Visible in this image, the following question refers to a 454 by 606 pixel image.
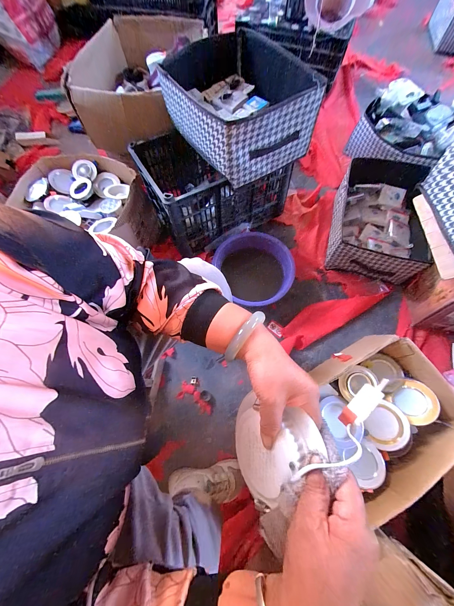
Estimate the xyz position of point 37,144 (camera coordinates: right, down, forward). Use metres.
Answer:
(-1.050, -0.875, 1.226)

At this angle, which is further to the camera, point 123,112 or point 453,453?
point 123,112

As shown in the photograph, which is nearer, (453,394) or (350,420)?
(350,420)

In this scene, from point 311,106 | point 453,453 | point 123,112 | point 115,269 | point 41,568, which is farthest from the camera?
point 123,112

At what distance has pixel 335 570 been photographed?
15.7 centimetres

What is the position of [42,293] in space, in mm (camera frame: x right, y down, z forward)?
(-152, -8, 183)

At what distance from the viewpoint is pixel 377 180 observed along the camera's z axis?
0.894 metres

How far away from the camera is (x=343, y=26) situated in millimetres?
1079

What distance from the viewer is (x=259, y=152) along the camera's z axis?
607 millimetres

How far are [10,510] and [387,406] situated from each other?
59.5 cm

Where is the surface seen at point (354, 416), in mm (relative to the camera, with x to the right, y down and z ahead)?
(156, 139, 272)

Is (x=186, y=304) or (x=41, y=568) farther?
(x=186, y=304)

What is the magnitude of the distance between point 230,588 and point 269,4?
1.991 metres

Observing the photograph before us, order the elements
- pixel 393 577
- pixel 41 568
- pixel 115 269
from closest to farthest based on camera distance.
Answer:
1. pixel 41 568
2. pixel 115 269
3. pixel 393 577

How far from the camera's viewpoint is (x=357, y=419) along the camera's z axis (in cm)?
27.0

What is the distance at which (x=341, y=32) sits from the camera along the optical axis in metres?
1.092

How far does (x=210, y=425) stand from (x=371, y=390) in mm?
564

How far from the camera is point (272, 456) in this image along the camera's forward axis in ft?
0.791

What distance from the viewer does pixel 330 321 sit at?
0.828m

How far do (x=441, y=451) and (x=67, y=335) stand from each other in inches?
26.22

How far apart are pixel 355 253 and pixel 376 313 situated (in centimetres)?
25.3

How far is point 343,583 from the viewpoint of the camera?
0.154 m

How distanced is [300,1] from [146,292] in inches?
65.59
